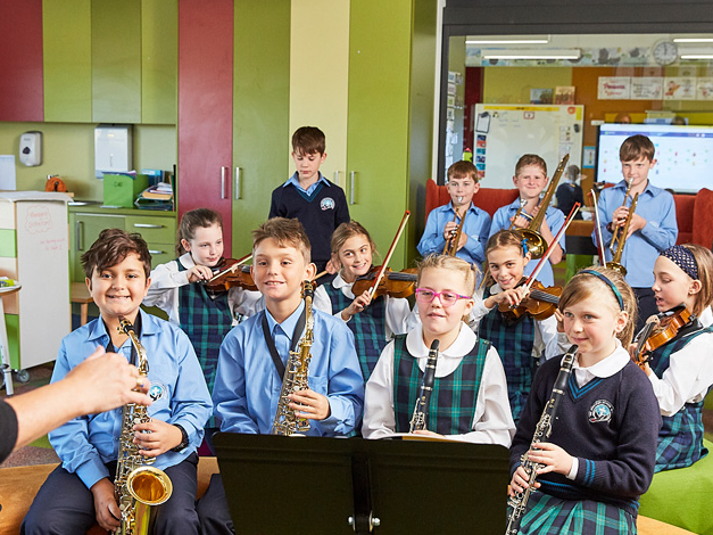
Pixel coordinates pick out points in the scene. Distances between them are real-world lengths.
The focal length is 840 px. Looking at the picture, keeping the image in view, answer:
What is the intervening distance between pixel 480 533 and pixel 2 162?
253 inches

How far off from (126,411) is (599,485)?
3.83 ft

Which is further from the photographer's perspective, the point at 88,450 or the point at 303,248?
the point at 303,248

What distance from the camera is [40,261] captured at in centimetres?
482

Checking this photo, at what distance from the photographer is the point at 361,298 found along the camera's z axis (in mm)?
3154

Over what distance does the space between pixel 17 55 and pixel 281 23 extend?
237 cm

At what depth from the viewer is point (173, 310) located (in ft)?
11.1

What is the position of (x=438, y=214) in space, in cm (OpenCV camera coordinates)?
(45, -29, 465)

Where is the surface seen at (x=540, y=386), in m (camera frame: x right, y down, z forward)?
(0.48, 0.31, 2.20)

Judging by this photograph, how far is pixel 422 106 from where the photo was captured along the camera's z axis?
17.4 feet

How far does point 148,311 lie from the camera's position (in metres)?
5.64

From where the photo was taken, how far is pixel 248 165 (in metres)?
5.43

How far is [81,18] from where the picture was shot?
20.2ft

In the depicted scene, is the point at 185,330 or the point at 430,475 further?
the point at 185,330

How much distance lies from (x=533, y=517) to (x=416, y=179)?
344 centimetres

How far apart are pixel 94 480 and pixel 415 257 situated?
138 inches

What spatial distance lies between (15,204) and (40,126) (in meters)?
2.53

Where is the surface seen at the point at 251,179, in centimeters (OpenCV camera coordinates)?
(-68, -57, 545)

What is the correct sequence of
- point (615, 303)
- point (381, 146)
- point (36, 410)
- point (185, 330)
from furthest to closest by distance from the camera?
1. point (381, 146)
2. point (185, 330)
3. point (615, 303)
4. point (36, 410)

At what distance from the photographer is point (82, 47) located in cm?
620

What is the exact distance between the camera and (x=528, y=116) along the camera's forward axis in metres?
5.51

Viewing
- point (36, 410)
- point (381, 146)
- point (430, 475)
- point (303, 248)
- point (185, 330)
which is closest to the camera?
point (36, 410)

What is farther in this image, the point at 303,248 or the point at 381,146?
the point at 381,146
